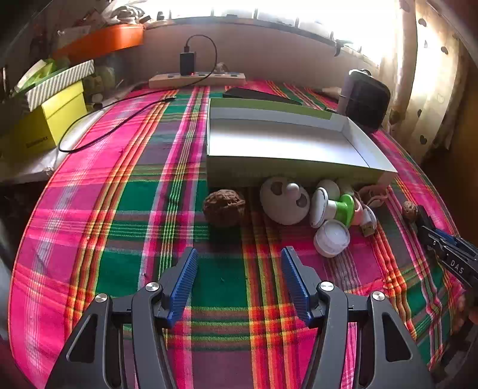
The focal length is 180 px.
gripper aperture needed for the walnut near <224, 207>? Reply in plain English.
About 3.0 centimetres.
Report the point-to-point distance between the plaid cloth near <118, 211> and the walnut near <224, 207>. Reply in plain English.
About 10.0 centimetres, straight-line.
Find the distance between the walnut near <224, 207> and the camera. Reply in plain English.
It's about 12.7 centimetres away.
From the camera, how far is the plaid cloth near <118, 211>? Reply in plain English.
Approximately 14.1 centimetres.
